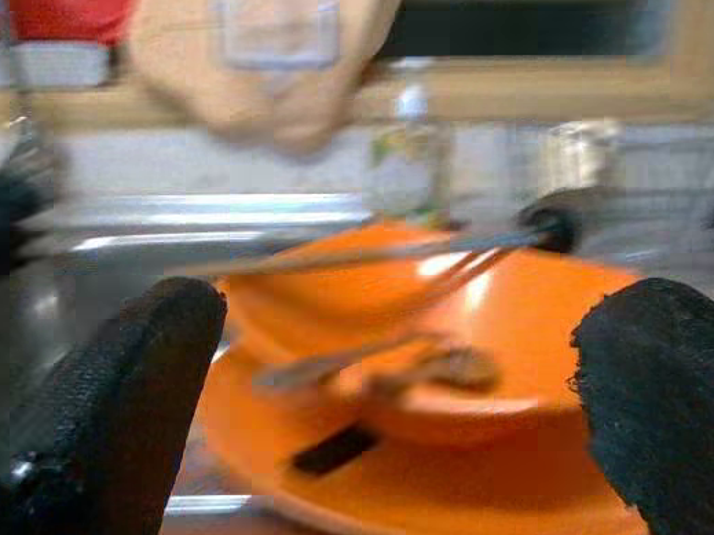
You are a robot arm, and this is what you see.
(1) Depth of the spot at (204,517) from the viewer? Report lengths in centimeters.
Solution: 21.9 centimeters
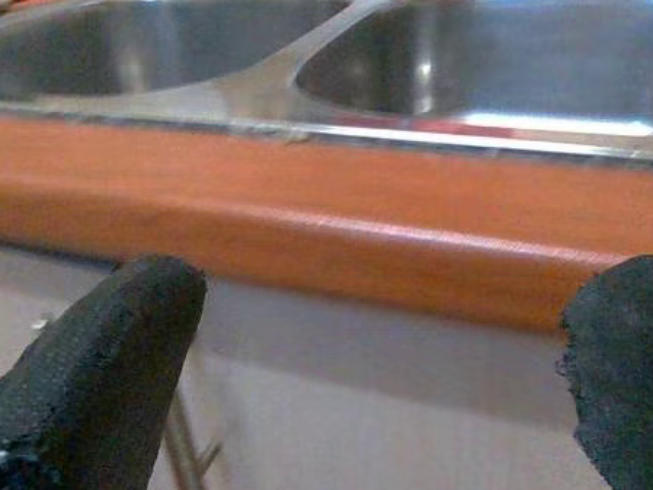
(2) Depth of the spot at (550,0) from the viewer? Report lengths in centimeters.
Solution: 56.1 centimeters
